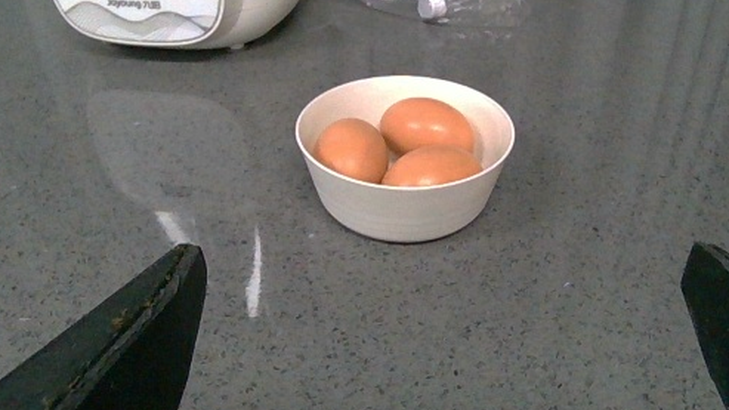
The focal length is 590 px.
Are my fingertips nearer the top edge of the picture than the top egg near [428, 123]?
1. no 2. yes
1
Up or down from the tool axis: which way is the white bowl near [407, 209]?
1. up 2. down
2
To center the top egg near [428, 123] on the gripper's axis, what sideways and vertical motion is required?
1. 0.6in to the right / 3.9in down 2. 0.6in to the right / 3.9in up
1
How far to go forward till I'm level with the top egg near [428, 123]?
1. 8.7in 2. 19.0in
1
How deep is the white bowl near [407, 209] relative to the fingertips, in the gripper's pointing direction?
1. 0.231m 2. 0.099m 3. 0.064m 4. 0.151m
4
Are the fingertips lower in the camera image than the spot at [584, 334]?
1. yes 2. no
2
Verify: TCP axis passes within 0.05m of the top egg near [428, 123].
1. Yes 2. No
2
